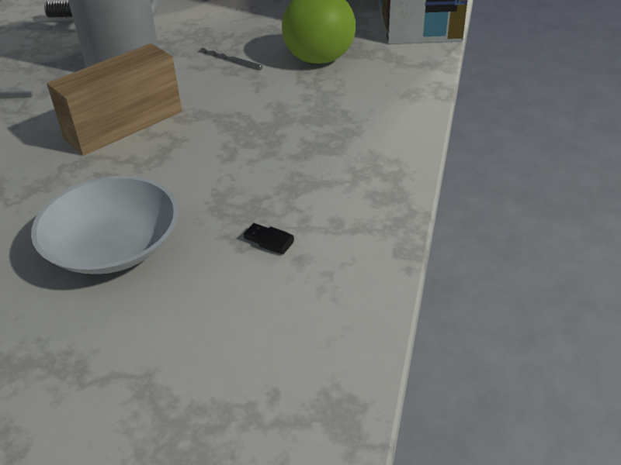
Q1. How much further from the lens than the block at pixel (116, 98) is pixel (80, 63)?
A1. 0.113m

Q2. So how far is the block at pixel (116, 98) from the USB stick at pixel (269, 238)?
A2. 0.174m

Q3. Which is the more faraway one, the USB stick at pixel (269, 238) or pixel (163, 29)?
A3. Pixel (163, 29)

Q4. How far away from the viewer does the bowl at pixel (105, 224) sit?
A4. 0.453m

